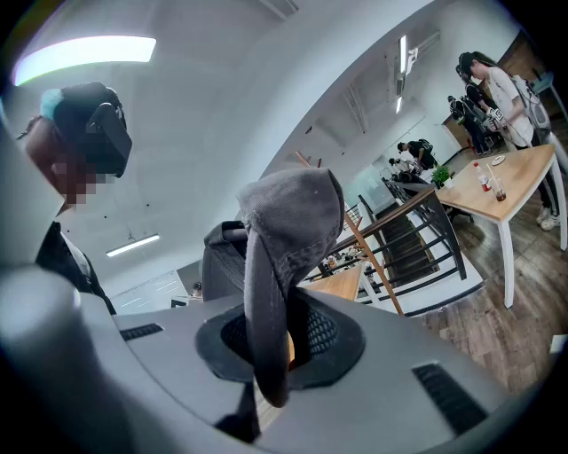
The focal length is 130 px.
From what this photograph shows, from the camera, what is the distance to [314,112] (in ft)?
3.212

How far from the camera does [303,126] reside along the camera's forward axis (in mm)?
1092

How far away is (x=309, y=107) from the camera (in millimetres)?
914

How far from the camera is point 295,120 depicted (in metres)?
1.019

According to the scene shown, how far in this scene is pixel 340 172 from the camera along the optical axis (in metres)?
3.384

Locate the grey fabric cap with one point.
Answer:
(293, 207)
